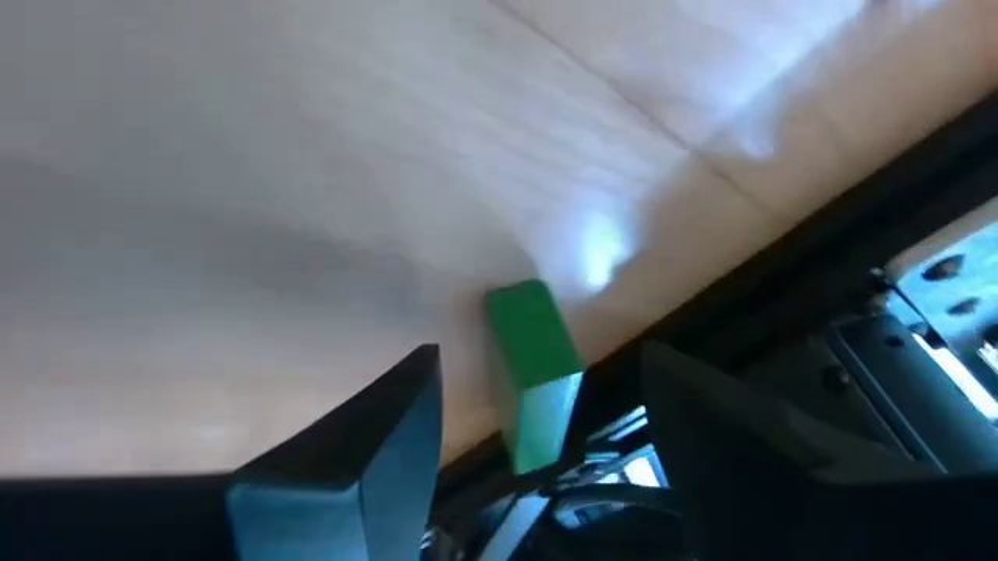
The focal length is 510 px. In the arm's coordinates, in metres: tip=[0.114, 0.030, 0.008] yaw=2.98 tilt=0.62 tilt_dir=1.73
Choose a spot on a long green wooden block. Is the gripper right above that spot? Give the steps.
Long green wooden block: pixel (530, 374)
Going straight down, the gripper lands at: (547, 365)
Error right in the picture ≈ -0.005 m
Error up in the picture ≈ 0.003 m
Picture right, in the arm's axes = (cos(yaw), sin(yaw)) = (cos(2.98), sin(2.98)) = (-0.987, 0.161)
Picture up, in the arm's axes = (-sin(yaw), cos(yaw)) = (-0.161, -0.987)
Move = error right · picture right + error up · picture up = -0.005 · (-0.987, 0.161) + 0.003 · (-0.161, -0.987) = (0.004, -0.004) m
New position = tip + move = (0.114, 0.030) + (0.004, -0.004) = (0.118, 0.026) m
Length of the move = √(0.004² + (-0.004)²) = 0.006 m
Lined up (within 0.02 m)? 0.006 < 0.02, so yes
